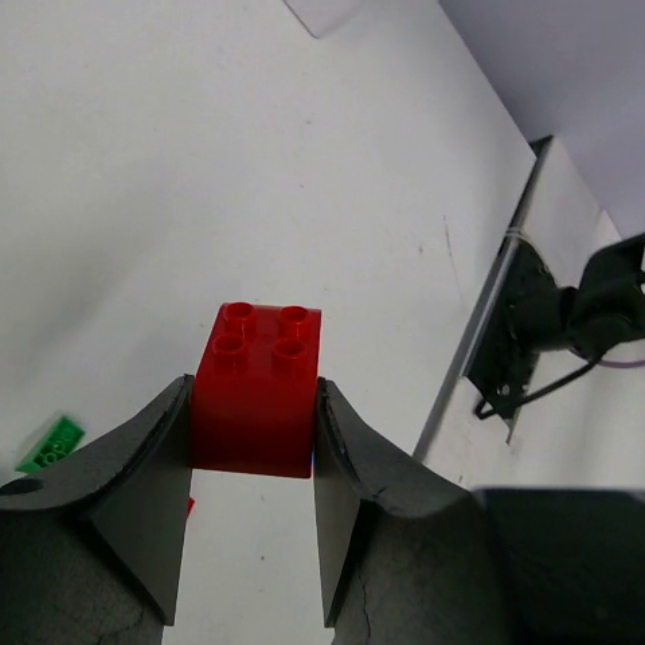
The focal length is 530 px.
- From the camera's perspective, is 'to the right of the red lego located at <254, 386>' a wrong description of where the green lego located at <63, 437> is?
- yes
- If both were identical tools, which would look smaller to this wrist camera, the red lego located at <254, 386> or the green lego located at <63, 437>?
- the green lego
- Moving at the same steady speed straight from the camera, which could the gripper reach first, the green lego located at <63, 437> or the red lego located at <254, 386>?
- the red lego
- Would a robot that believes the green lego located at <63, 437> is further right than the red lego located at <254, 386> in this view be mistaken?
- yes
